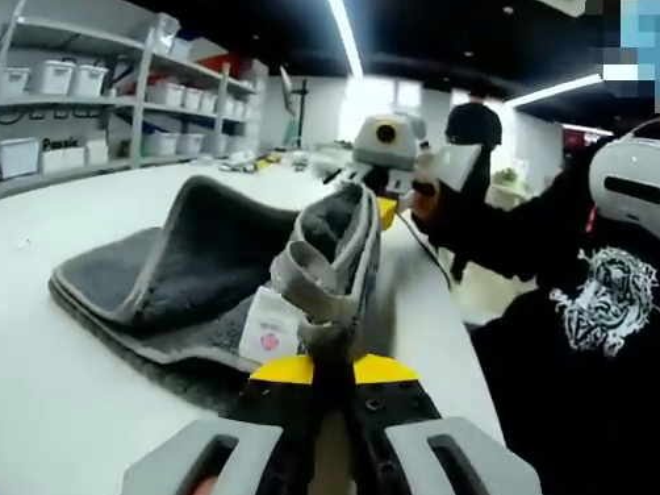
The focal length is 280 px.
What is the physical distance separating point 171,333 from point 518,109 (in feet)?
22.87

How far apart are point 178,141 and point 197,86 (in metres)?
1.12

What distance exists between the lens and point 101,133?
1784 millimetres

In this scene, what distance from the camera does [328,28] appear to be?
3.23 metres

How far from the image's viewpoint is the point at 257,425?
62 mm

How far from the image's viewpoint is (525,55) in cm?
257.5

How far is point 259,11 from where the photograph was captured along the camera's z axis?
266.0 cm

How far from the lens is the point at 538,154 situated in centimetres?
478.6

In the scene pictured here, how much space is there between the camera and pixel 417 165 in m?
0.33

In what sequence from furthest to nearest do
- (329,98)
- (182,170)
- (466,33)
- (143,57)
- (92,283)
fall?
1. (329,98)
2. (466,33)
3. (143,57)
4. (182,170)
5. (92,283)

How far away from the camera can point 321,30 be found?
10.904ft

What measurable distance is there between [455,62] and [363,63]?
1.79 m

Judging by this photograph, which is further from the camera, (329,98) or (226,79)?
(329,98)

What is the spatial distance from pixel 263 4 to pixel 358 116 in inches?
127.26

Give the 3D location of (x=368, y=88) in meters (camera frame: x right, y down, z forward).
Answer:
(0.830, -3.329, 5.185)

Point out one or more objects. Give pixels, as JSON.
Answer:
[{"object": "grey towel", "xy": [187, 270]}, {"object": "small white label", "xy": [267, 332]}]

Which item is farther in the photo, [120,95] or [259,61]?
[259,61]

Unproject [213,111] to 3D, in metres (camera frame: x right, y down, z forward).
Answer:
(-1.577, -1.815, 3.212)
